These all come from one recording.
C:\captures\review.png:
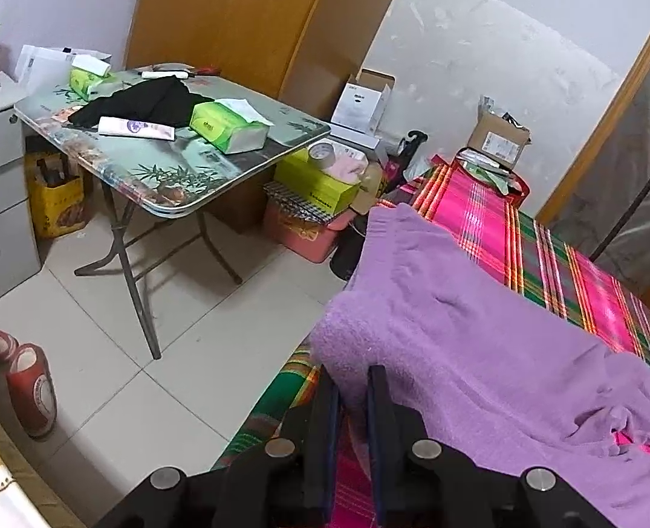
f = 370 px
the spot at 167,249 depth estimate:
1.195 m
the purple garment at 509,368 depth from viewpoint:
0.270 m
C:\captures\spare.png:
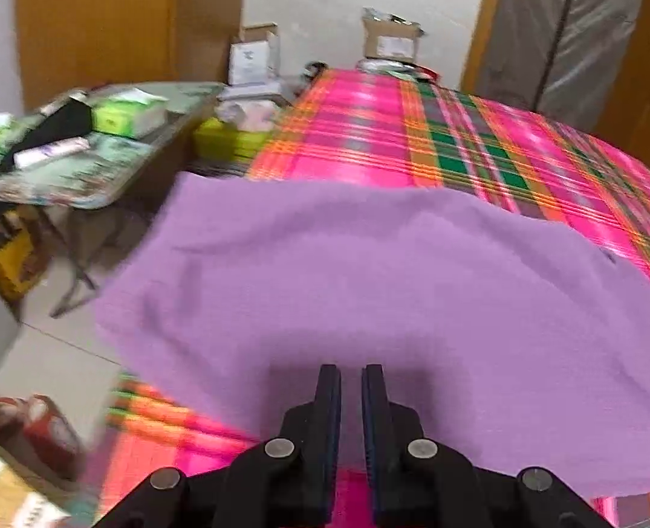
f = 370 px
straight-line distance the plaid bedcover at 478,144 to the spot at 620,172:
0.335 m
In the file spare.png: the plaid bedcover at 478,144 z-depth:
0.444 m
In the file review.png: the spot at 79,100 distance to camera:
0.640 m
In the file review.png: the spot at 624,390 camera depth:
0.300 m
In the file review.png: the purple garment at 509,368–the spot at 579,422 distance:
0.087 m
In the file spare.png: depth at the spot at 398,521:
0.060 m
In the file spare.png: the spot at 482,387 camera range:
0.166 m
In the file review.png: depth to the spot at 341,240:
1.374 m
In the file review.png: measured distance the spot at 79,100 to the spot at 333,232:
0.938 m
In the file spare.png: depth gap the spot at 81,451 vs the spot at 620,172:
0.177 m
